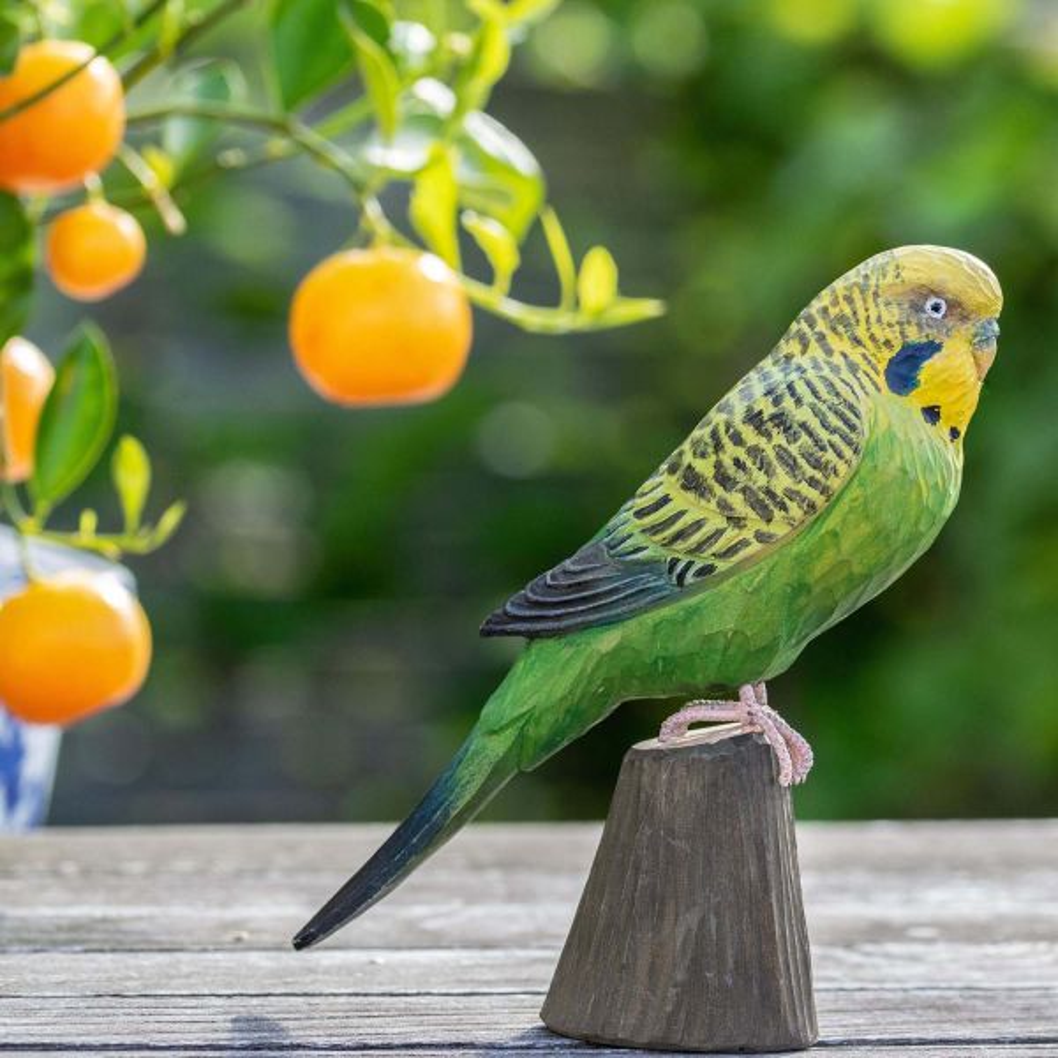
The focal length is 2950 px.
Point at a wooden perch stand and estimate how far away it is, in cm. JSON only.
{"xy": [692, 907], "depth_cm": 55.3}
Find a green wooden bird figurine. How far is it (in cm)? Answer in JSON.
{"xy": [739, 538], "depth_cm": 54.3}
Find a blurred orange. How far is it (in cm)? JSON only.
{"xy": [381, 327], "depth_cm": 59.2}
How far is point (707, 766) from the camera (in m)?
0.558
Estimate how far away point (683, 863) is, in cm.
55.5
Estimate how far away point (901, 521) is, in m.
0.544
